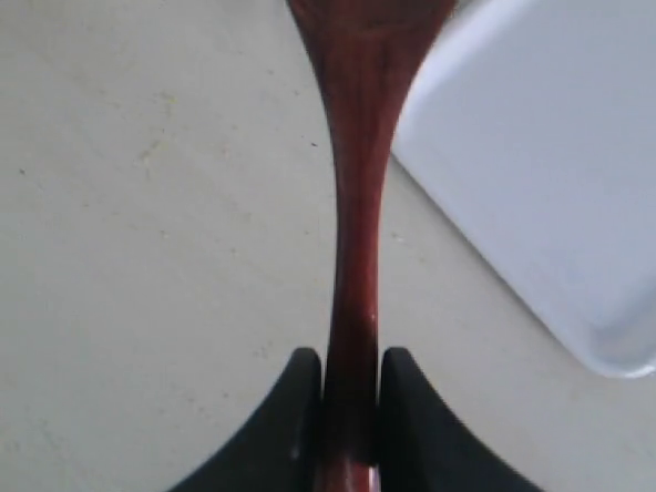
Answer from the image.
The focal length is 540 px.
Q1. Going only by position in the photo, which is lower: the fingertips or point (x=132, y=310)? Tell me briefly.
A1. The fingertips are lower in the photo.

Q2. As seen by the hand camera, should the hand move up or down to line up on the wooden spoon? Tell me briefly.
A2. Up, in the image.

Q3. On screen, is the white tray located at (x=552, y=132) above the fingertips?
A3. Yes.

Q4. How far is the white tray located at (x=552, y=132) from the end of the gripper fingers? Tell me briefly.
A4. 20.4 centimetres in a straight line.

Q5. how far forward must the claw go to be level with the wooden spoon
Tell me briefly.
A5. 1.1 centimetres forward.

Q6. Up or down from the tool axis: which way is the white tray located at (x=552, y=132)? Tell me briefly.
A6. It's up in the gripper's frame.

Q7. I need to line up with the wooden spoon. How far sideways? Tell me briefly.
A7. 0.4 centimetres right to line up with the wooden spoon.

